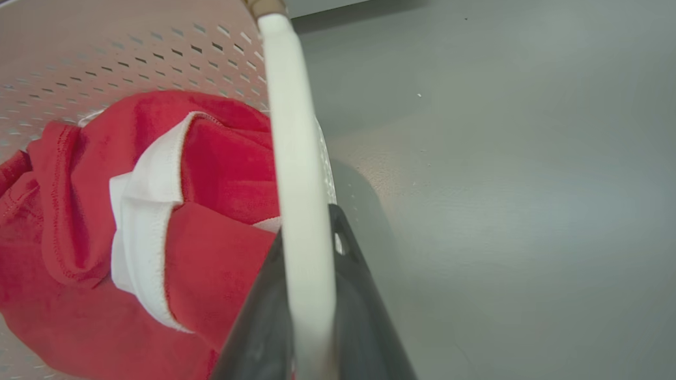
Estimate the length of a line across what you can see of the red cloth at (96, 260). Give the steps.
Real size ≈ 20.0 cm
Endpoints: (48, 364), (176, 91)
Size in the image = √((176 - 48)² + (364 - 91)²) = 302 px
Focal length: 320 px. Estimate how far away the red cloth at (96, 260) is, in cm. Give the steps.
Distance = focal length × real size / size in the image = 320 × 20.0 / 302 = 21.2 cm
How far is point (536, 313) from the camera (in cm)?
19.9
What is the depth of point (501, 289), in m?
0.206
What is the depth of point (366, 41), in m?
0.250
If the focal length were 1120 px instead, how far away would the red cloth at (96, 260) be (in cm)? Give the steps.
Distance = focal length × real size / size in the image = 1120 × 20.0 / 302 = 74.2 cm
